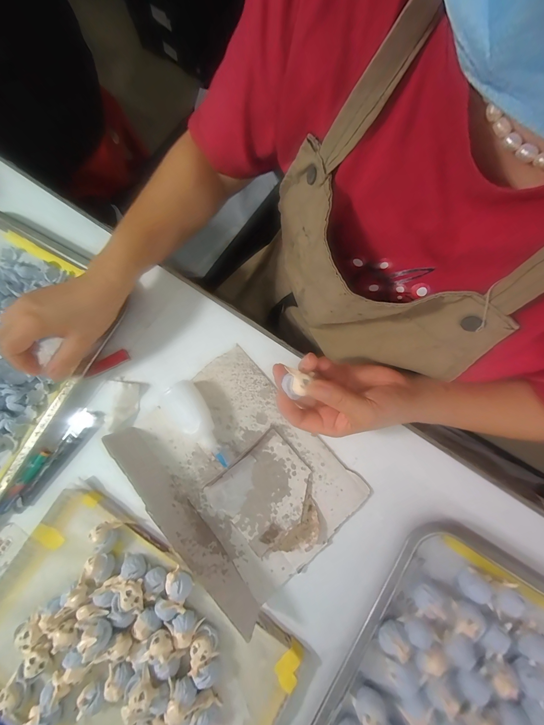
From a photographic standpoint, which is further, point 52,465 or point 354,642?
point 52,465

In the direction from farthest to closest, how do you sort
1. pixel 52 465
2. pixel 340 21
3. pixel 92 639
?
pixel 52 465
pixel 92 639
pixel 340 21

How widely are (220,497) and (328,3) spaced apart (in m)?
0.40

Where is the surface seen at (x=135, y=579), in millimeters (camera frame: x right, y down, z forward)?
(-137, 217, 290)

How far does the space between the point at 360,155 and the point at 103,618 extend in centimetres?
46.3

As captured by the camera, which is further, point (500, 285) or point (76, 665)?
point (76, 665)

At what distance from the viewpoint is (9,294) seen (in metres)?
0.36

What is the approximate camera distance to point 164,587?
29.4cm

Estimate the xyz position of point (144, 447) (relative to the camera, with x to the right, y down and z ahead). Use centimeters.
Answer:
(-14.4, 9.6, 32.7)

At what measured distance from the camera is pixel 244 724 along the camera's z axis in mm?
286

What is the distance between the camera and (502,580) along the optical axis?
0.29 m

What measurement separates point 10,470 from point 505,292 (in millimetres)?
493

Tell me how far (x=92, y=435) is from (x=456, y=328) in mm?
394

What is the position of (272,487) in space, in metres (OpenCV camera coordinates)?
(0.001, 0.139, 0.322)

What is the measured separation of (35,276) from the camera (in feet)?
1.21

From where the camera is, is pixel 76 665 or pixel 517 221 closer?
pixel 517 221

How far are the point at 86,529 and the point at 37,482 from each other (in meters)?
0.08

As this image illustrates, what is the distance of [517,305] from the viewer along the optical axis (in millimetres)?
188

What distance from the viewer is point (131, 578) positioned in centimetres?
28.9

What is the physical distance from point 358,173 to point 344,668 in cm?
44.1

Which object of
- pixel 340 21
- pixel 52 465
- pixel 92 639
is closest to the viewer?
pixel 340 21

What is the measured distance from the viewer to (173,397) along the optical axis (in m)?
0.32

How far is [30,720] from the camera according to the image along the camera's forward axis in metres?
0.27
